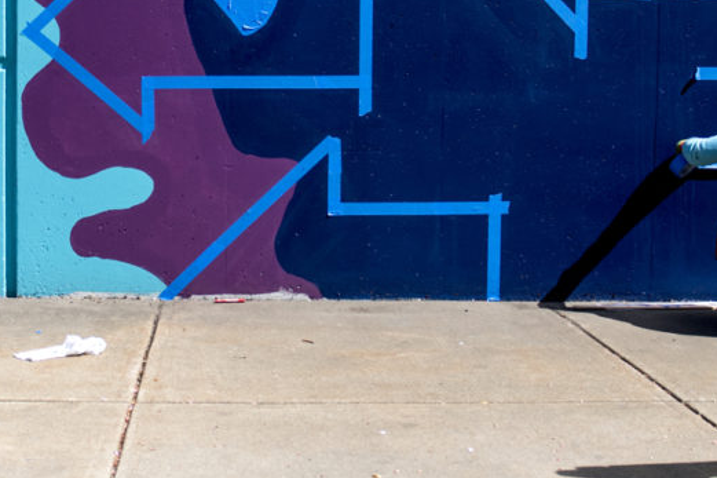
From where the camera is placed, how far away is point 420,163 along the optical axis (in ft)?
21.9

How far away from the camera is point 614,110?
22.0 ft

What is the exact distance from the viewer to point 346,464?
4.08m

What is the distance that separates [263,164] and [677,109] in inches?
91.0

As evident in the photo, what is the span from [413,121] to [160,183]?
141 centimetres

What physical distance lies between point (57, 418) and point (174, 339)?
4.23ft

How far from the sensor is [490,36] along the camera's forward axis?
6643 mm

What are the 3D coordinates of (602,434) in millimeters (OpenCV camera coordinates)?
(879, 704, 4407)

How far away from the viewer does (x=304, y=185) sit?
6637 mm

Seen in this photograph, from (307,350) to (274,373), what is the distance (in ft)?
1.41

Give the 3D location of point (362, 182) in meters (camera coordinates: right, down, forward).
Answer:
(0.02, -0.31, 6.65)

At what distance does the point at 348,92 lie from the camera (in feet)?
21.7

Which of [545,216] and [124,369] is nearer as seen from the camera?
[124,369]

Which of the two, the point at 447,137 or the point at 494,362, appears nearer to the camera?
the point at 494,362

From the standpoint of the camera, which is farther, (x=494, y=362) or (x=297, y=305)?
(x=297, y=305)

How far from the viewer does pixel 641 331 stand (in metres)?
6.17

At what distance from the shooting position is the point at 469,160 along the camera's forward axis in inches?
263

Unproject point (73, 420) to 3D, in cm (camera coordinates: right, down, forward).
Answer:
(-104, 66, 450)

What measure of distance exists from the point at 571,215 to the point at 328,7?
1.76 metres

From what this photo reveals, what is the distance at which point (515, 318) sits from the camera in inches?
252

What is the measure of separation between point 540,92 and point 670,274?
1.26 meters
